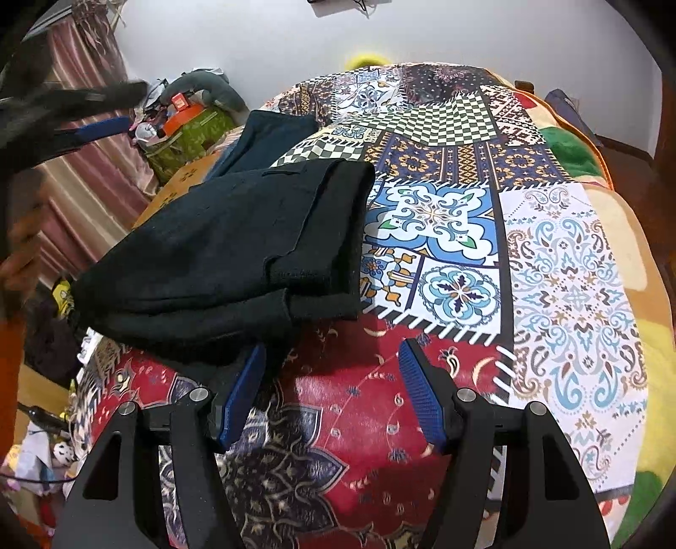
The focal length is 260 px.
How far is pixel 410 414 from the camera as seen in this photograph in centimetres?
11.1

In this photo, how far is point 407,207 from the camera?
24.7 cm

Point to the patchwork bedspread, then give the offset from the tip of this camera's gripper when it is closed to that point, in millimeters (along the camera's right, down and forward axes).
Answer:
(465, 203), offset (140, -117, 110)

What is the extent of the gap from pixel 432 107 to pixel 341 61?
3.606 ft

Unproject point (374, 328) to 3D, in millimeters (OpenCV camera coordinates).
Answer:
(26, 29, 154)

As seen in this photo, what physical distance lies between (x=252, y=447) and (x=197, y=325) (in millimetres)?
67

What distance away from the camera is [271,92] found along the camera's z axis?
4.381ft

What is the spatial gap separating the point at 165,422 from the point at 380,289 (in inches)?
5.84

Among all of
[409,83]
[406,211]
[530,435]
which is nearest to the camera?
[530,435]

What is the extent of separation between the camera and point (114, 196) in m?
1.204

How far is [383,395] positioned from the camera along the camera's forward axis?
0.396ft

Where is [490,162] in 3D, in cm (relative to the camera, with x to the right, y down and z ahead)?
(20.9, -15.4, 26.9)

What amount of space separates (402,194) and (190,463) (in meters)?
0.288

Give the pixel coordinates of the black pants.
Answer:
[237,262]

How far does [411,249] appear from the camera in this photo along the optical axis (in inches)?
8.14

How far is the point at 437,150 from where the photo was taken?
33.9cm

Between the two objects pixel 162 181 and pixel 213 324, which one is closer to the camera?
pixel 213 324

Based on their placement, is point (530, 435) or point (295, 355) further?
point (295, 355)

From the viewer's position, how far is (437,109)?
0.425 m
